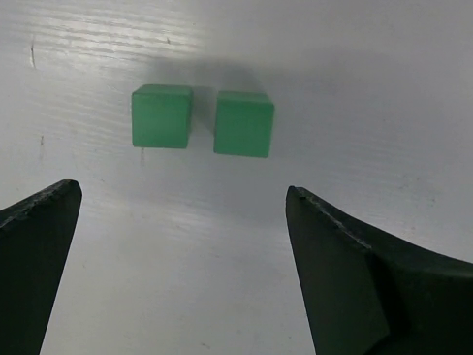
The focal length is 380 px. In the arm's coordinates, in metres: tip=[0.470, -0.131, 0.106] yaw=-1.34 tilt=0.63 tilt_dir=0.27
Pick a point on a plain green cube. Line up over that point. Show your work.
Plain green cube: pixel (244, 121)
Where the gripper would land: (190, 141)
Error right in the picture ~ 0.029 m
Error up in the picture ~ 0.019 m
Picture right, in the arm's axes = (cos(yaw), sin(yaw)) = (cos(-1.34), sin(-1.34)) = (0.229, -0.973)
Picture up, in the arm's axes = (-sin(yaw), cos(yaw)) = (0.973, 0.229)
Move = error right * picture right + error up * picture up = 0.029 * (0.229, -0.973) + 0.019 * (0.973, 0.229) = (0.025, -0.024) m
New position = tip + move = (0.470, -0.131) + (0.025, -0.024) = (0.495, -0.155) m
Length of the move = sqrt(0.025**2 + (-0.024)**2) = 0.035 m
Lined up already (within 0.02 m)? 0.035 >= 0.02, so no
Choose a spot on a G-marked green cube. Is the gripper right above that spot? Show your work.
G-marked green cube: pixel (160, 107)
Where the gripper would land: (190, 141)
Error right in the picture ~ -0.014 m
Error up in the picture ~ 0.026 m
Picture right, in the arm's axes = (cos(yaw), sin(yaw)) = (cos(-1.34), sin(-1.34)) = (0.229, -0.973)
Picture up, in the arm's axes = (-sin(yaw), cos(yaw)) = (0.973, 0.229)
Move = error right * picture right + error up * picture up = -0.014 * (0.229, -0.973) + 0.026 * (0.973, 0.229) = (0.022, 0.020) m
New position = tip + move = (0.470, -0.131) + (0.022, 0.020) = (0.492, -0.111) m
Length of the move = sqrt(0.022**2 + 0.020**2) = 0.030 m
Lined up (within 0.02 m)? 0.030 >= 0.02, so no
